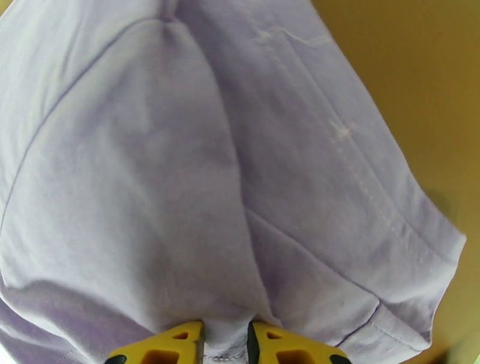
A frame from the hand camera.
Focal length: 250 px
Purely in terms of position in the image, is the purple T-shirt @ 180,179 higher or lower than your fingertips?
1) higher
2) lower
1)
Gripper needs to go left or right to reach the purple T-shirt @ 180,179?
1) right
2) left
2)
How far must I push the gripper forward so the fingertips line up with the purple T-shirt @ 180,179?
1.1 cm
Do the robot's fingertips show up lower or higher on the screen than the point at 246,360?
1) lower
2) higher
2)
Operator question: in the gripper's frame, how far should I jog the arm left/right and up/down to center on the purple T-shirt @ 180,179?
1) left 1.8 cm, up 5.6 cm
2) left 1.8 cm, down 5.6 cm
1)
